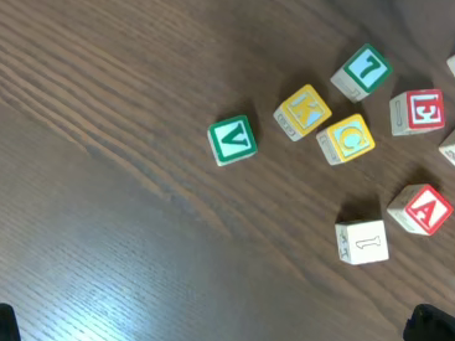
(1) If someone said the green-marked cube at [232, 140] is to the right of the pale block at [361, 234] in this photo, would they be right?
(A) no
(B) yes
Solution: A
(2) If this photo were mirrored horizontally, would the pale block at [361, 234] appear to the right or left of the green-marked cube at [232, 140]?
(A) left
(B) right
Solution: A
